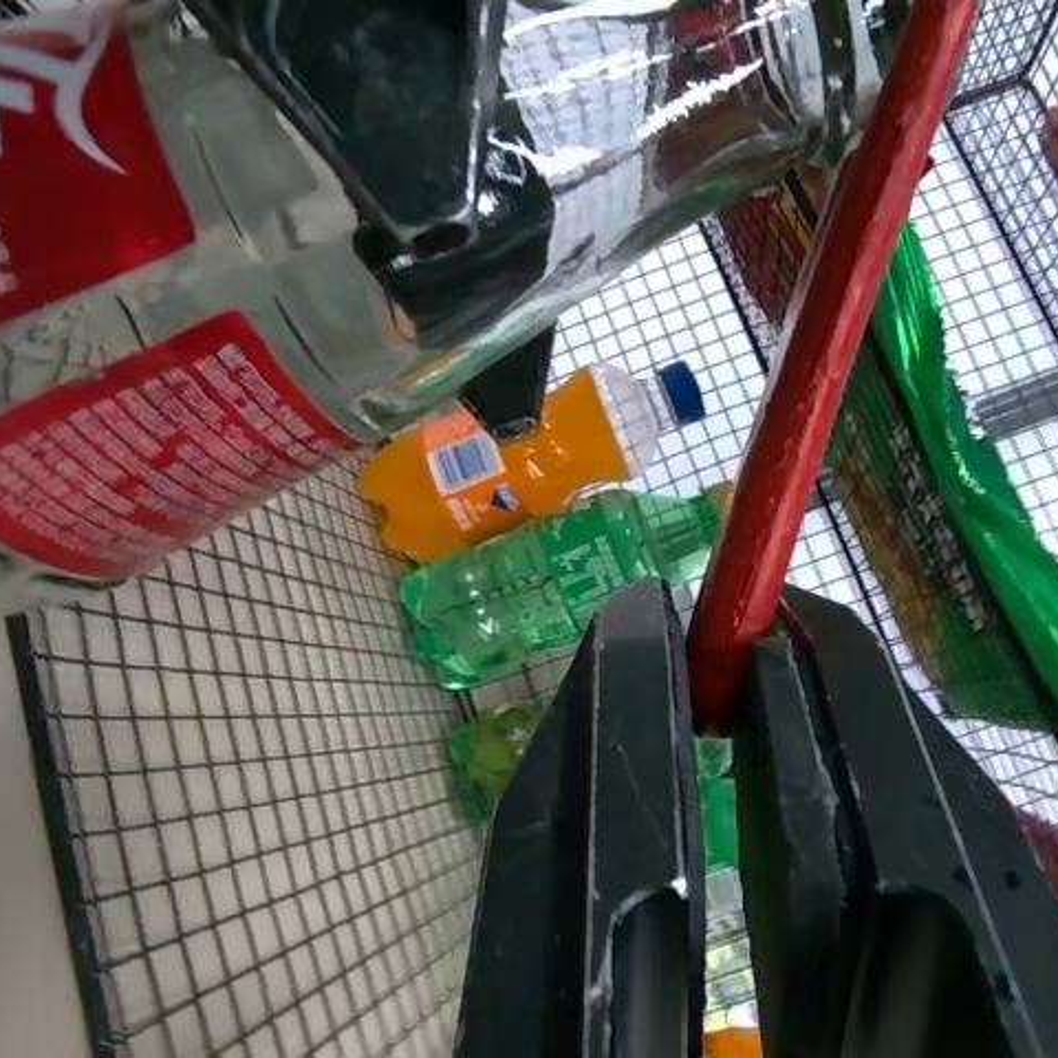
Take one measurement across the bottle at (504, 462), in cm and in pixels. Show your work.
Actual size ≈ 16.4 cm
Edge pixels: (385, 510), (698, 385)
Size in the image = sqrt((698 - 385)^2 + (510 - 385)^2) = 337 px
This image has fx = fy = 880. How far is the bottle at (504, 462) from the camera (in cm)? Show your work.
Distance = focal length * actual size / size in the image = 880 * 16.4 / 337 = 42.8 cm
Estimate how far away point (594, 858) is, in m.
0.062
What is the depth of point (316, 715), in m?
0.292
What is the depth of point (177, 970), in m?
0.189
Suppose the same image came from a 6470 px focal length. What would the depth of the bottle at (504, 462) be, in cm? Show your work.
Distance = focal length * actual size / size in the image = 6470 * 16.4 / 337 = 314.9 cm
